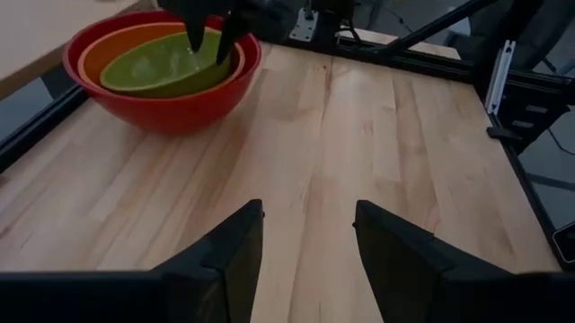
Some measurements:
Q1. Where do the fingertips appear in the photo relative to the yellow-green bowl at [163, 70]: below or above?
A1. below

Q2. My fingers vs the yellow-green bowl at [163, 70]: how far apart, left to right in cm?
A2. left by 20.5

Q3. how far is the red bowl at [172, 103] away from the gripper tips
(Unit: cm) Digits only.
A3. 28.8

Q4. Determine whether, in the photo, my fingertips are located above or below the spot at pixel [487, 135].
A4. below

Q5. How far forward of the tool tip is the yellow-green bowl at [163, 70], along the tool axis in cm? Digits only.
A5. 36.9

